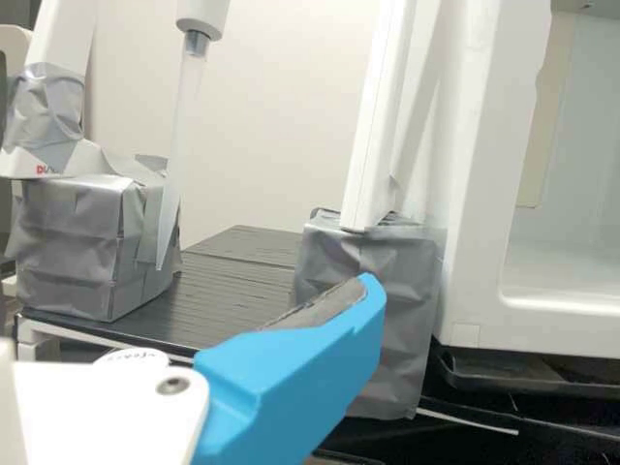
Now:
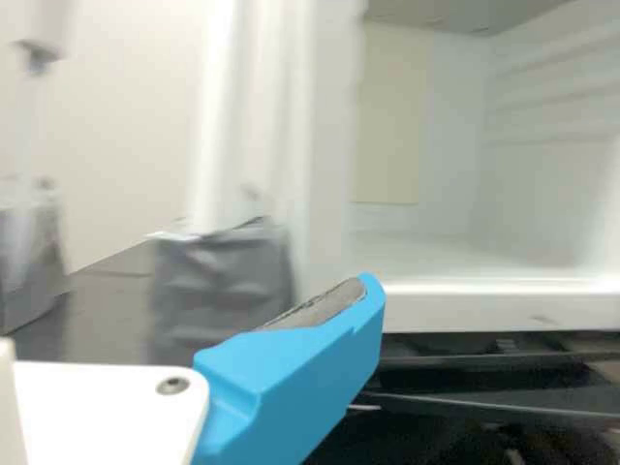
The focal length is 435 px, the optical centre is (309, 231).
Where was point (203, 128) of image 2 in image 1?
[364, 117]
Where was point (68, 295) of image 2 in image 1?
[178, 276]
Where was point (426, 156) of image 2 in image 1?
[552, 158]
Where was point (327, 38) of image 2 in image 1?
[509, 23]
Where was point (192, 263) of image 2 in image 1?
[343, 259]
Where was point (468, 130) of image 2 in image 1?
[602, 132]
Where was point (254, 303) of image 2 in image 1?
[401, 307]
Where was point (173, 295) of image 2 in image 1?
[319, 291]
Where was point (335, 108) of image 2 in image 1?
[508, 101]
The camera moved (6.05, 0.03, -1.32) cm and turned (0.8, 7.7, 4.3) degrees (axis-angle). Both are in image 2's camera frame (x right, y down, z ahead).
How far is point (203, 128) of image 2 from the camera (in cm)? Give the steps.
Match in image 1: (364, 117)
Lens distortion: small
With the camera's turn undone = (364, 117) rotated by (-0.8, -7.7, -4.3) degrees = (297, 123)
Parallax in x = 297 − 203 = 94 px
Pixels from centre = 297 − 309 = -12 px
Depth = (focal length × move right − pixels from centre × move ahead) ÷ parallax = (435 × 6.05 − (-12) × (-1.32)) ÷ 94 = (2631.75 − 15.84) ÷ 94 = 2615.91 ÷ 94 = 27.8 cm
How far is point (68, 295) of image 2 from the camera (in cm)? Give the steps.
Match in image 1: (178, 276)
Lens distortion: small
With the camera's turn undone = (178, 276) rotated by (-0.8, -7.7, -4.3) degrees = (115, 297)
Parallax in x = 115 − 68 = 47 px
Pixels from centre = 115 − 309 = -194 px
Depth = (focal length × move right − pixels from centre × move ahead) ÷ parallax = (435 × 6.05 − (-194) × (-1.32)) ÷ 47 = (2631.75 − 256.08) ÷ 47 = 2375.67 ÷ 47 = 50.5 cm
